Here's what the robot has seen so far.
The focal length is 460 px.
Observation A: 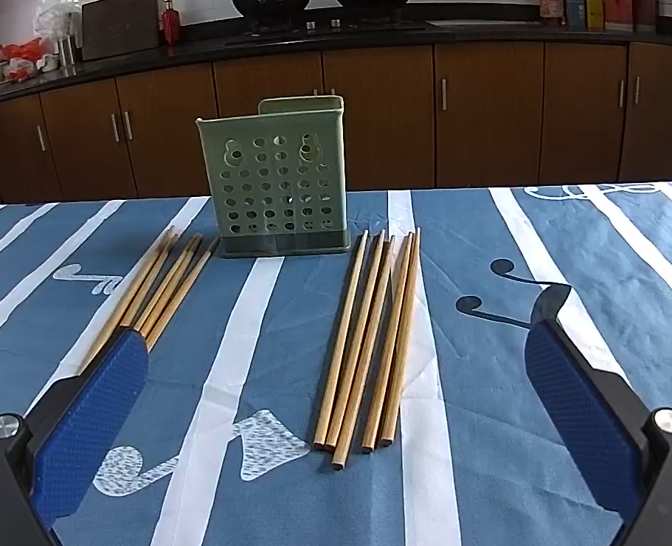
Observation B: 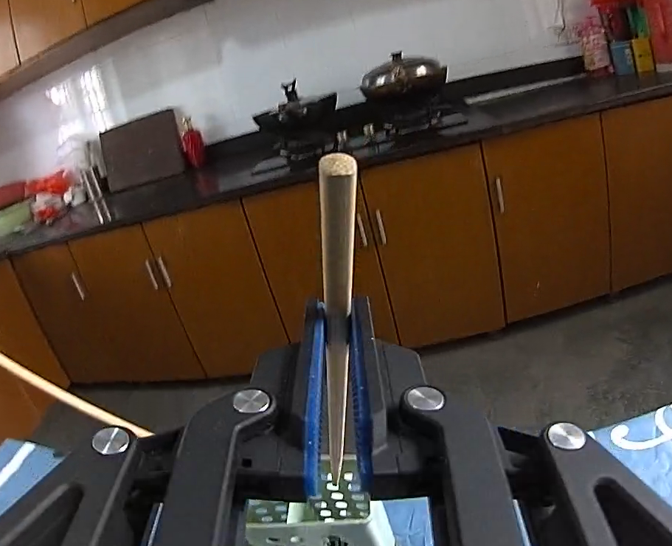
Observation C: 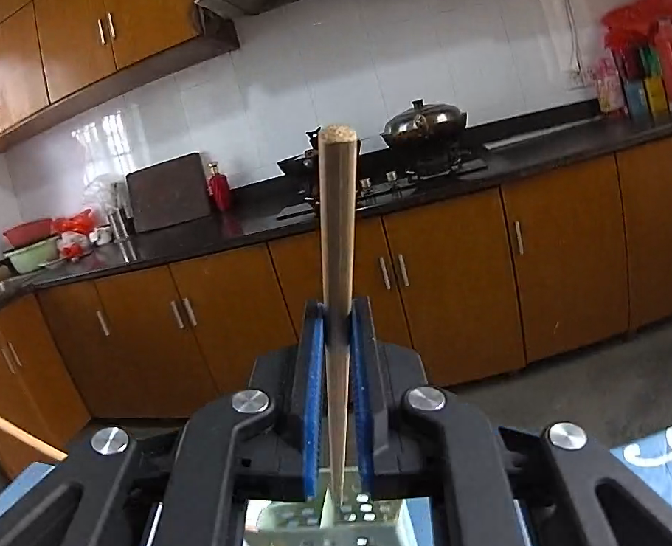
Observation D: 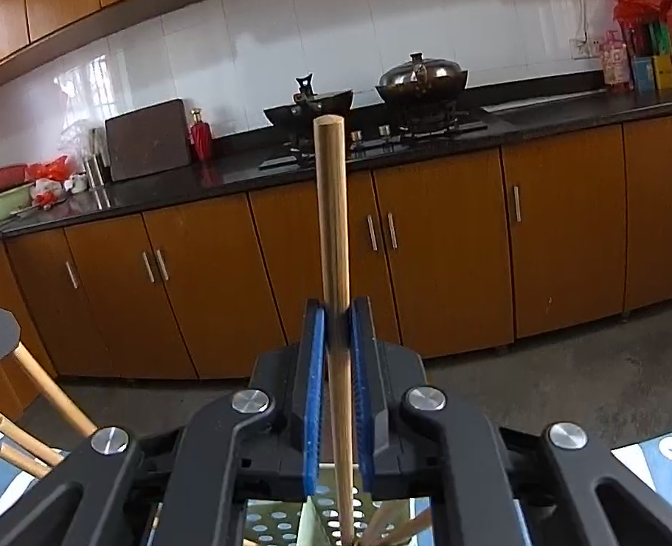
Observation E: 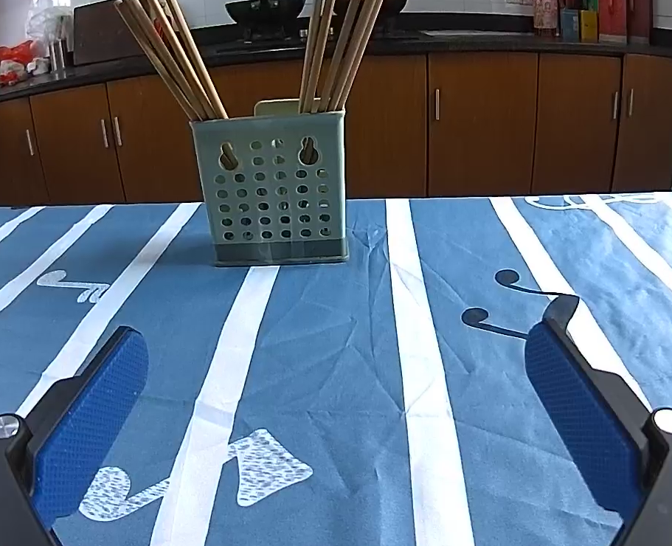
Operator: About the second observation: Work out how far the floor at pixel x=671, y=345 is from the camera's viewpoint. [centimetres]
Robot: approx. 114.9 centimetres
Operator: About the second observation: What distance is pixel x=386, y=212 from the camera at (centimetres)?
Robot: approx. 134.2 centimetres
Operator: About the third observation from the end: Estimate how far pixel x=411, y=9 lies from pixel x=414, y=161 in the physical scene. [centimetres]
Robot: approx. 67.8 centimetres
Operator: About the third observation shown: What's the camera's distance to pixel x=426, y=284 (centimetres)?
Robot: approx. 140.8 centimetres
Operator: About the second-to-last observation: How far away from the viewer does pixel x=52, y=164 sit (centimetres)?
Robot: approx. 183.1 centimetres
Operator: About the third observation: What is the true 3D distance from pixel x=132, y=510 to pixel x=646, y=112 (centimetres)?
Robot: approx. 193.7 centimetres
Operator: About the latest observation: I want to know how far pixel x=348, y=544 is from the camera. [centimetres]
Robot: approx. 19.0 centimetres
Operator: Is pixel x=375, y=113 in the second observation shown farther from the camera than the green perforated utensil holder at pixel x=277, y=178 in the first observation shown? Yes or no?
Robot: yes
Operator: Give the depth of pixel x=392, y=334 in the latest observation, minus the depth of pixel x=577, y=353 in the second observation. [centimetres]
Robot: -99.2 centimetres
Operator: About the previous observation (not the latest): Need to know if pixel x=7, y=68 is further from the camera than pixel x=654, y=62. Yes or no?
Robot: yes
